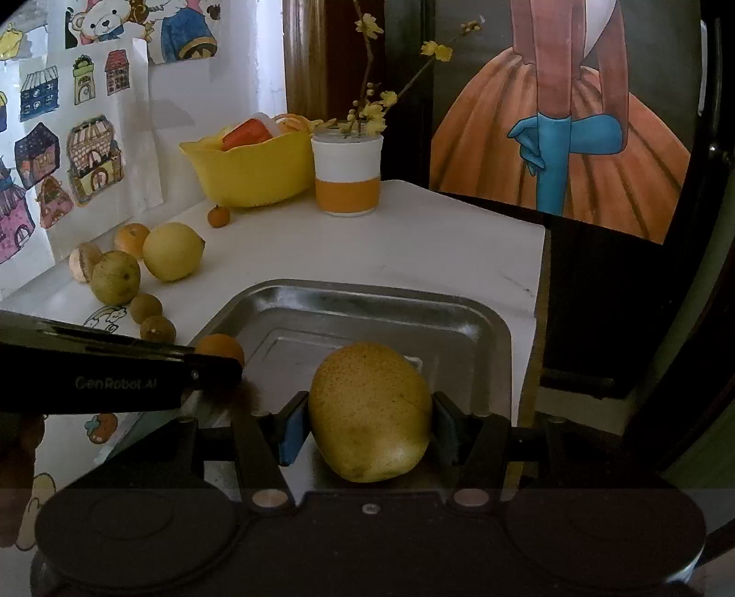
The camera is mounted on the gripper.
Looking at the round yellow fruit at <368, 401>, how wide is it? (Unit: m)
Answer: 0.046 m
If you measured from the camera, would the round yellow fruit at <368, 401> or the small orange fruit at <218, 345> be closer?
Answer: The round yellow fruit
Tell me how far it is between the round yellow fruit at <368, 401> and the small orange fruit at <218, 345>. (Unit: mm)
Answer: 112 mm
